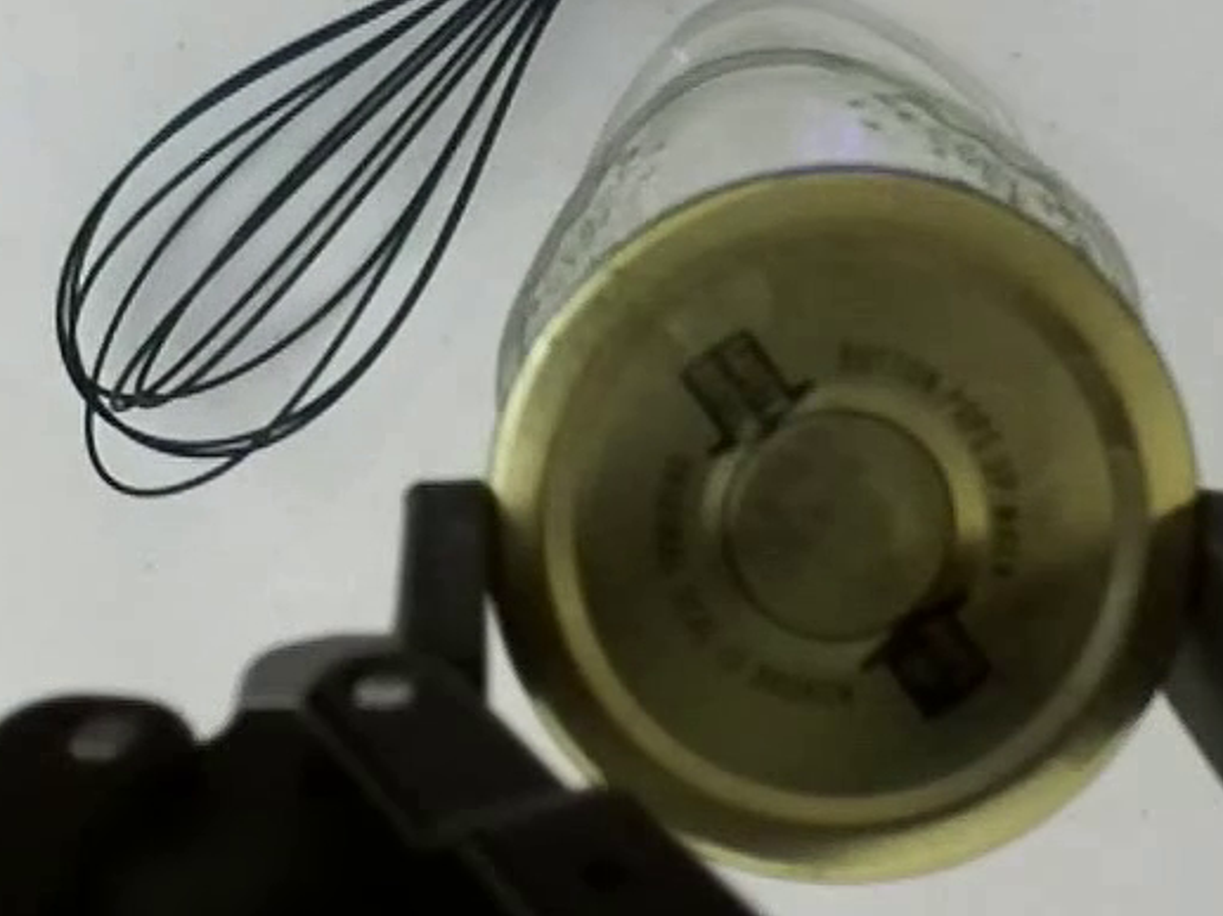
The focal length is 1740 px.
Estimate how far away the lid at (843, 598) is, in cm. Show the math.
Physical span ≈ 6.2 cm
Edges: (843, 171), (843, 876)
Apparent span = 876 - 171 = 705 px
Distance = focal length × physical span / apparent span = 1740 × 6.2 / 705 = 15.3 cm
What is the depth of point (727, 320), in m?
0.15
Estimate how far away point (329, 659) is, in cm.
12.4
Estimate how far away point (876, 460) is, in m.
0.15
